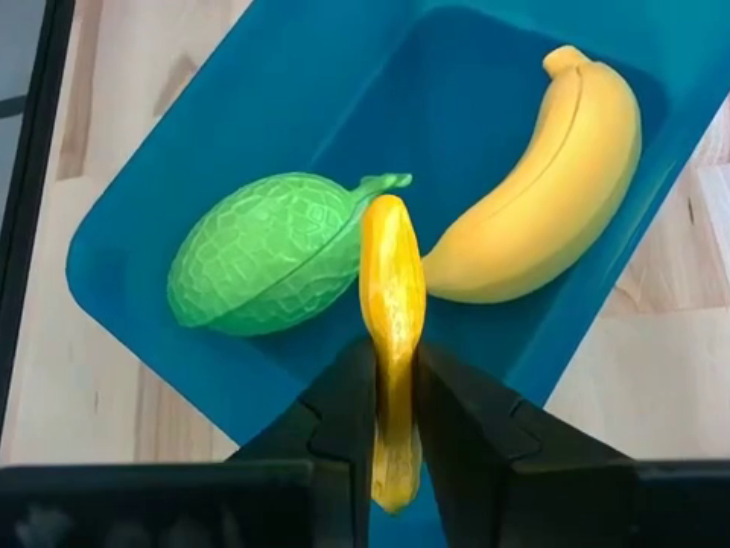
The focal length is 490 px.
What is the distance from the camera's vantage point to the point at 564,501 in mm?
47

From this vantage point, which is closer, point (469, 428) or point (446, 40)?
point (469, 428)

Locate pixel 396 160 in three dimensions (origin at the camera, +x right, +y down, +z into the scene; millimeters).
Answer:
(12, -44, 192)

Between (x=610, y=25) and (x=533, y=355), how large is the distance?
0.115m

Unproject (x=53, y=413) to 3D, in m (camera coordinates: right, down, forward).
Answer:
(-0.126, 0.056, 0.197)

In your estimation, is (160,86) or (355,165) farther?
(160,86)

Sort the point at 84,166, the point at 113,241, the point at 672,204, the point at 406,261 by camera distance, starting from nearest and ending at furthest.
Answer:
1. the point at 406,261
2. the point at 113,241
3. the point at 672,204
4. the point at 84,166

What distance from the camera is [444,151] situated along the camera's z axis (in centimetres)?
18.8

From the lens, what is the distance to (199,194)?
157 mm

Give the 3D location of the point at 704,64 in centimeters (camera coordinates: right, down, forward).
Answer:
(10.7, -6.6, 15.5)

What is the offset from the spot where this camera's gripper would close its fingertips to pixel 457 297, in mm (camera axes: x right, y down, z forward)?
(20, -11, 46)

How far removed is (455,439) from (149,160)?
11.2 centimetres

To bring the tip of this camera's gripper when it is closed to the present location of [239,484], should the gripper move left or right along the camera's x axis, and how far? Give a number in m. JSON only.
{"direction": "left", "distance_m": 0.018}

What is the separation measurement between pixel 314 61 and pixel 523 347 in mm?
121

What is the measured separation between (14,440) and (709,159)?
0.282 m

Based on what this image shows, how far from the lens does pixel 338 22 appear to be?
0.174 m

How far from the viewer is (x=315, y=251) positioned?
0.144 meters

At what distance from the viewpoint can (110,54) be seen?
0.819 ft

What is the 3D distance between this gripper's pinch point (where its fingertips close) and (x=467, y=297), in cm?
5.2

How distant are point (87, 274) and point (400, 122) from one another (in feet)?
0.410

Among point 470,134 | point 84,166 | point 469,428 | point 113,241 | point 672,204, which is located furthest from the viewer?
point 84,166

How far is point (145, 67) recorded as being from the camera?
0.241 meters

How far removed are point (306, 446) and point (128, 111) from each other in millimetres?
228

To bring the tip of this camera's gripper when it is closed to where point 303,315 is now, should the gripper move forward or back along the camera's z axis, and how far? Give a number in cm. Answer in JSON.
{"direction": "forward", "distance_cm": 4.4}

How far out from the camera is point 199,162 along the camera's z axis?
15.2 centimetres

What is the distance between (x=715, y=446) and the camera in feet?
0.472

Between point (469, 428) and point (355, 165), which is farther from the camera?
point (355, 165)
